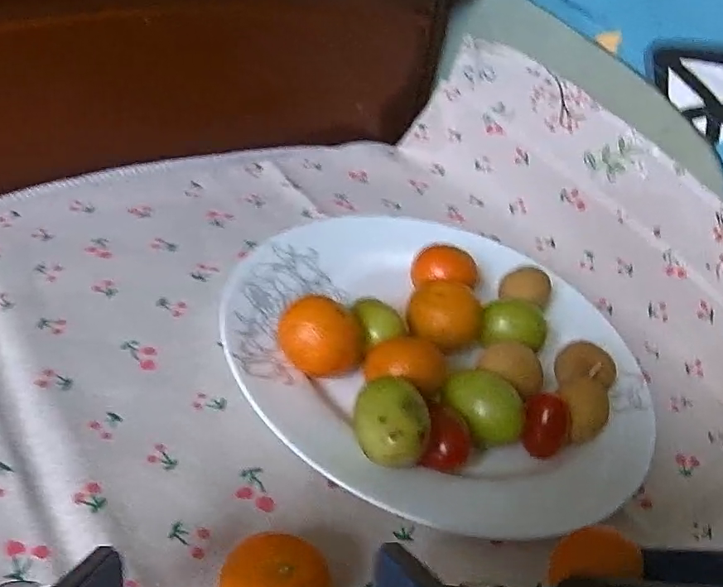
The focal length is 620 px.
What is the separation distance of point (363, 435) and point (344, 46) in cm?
29.7

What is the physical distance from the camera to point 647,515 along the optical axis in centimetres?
23.7

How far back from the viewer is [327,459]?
0.675 ft

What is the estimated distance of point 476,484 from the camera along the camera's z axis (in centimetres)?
21.8

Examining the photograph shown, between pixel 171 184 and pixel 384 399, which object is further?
pixel 171 184

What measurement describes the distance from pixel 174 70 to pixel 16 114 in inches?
3.78

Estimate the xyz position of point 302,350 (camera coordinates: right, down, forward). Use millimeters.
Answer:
(-23, 22, 237)

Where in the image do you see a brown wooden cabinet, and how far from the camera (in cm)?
[86,60], 30.4 cm

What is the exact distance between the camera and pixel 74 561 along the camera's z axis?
16.4cm

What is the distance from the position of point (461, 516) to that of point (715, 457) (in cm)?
17.1

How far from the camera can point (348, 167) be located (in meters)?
0.426

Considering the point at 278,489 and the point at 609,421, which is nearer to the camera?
the point at 278,489

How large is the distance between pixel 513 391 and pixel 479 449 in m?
0.027

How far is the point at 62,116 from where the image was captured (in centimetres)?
31.5

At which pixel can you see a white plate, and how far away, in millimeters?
(566, 498), 219 millimeters

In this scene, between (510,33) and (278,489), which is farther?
(510,33)

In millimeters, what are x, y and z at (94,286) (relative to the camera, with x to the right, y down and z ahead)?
(-124, -6, 271)

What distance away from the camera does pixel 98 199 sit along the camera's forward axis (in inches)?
13.03

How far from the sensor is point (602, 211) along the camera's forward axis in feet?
1.241
